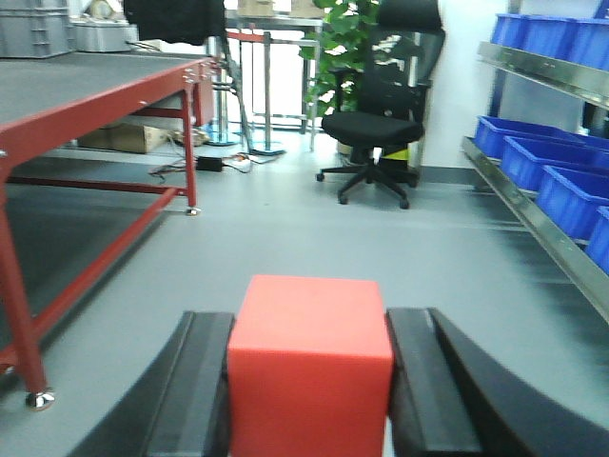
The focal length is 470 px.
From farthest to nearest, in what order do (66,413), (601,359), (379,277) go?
(379,277)
(601,359)
(66,413)

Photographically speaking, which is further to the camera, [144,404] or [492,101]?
[492,101]

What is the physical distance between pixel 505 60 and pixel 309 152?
1665mm

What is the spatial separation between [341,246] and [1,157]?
148.2cm

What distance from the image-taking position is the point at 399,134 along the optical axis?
253.4cm

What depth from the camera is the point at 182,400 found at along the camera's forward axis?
7.9 centimetres

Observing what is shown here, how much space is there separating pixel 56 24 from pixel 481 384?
9.174 feet

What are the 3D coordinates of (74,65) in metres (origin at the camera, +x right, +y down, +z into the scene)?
(-1.021, -0.651, 2.107)

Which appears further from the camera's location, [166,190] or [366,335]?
[166,190]

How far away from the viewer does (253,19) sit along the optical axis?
10.914 feet

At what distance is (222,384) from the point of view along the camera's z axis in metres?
0.086

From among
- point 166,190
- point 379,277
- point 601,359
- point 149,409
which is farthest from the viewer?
point 166,190

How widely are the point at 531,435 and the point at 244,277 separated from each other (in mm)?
1940

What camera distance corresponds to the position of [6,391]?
138.0 centimetres

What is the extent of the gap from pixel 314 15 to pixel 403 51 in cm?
84.7

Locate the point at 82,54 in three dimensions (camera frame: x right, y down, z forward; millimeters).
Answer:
(-1157, -818, 2471)

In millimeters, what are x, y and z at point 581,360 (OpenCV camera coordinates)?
(926, 498, 1569)

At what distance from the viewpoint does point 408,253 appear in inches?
86.41

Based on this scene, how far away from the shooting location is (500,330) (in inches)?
66.69

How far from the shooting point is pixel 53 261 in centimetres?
204.9

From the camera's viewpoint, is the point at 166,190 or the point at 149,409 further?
the point at 166,190

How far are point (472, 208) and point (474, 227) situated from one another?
23.3 cm

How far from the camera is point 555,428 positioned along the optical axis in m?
0.065
